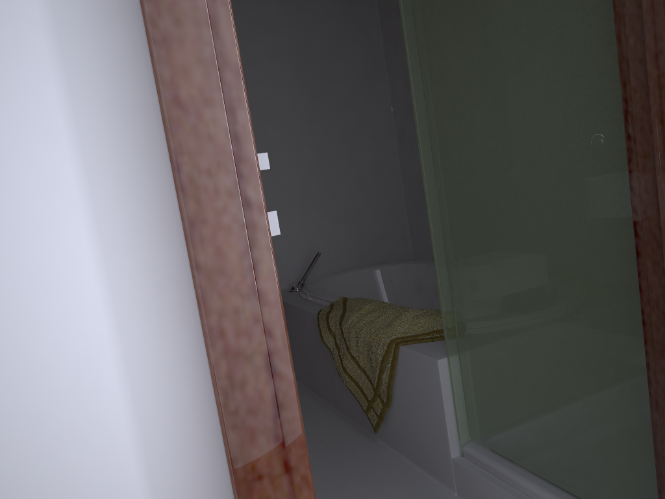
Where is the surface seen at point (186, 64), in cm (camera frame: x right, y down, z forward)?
(-13, -17, 53)

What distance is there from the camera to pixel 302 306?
9.44 feet

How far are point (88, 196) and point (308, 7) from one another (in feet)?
10.5

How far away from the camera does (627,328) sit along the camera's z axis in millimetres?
1205

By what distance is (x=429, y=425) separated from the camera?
6.29ft

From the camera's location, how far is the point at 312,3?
3436mm

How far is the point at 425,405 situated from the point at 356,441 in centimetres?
53

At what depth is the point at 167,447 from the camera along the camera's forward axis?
0.59 m

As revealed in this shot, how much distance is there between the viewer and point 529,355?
1495 mm

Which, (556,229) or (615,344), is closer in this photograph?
(615,344)

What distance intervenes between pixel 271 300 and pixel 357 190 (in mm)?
3082

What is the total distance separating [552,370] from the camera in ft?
4.69

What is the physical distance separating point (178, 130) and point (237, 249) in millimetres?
123

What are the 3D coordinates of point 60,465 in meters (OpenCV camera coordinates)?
(-0.26, 0.21, 0.55)

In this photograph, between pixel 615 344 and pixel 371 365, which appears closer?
pixel 615 344

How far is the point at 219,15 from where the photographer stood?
0.54m

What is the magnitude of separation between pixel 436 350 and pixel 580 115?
93 cm

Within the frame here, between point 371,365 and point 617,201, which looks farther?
point 371,365

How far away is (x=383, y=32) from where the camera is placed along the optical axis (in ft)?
11.8

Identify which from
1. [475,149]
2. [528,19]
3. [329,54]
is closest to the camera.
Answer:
[528,19]

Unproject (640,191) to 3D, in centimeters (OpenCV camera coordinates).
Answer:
(54, -10, 100)

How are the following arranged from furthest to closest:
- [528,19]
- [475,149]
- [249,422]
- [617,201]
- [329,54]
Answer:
1. [329,54]
2. [475,149]
3. [528,19]
4. [617,201]
5. [249,422]

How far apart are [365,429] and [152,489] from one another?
75.4 inches
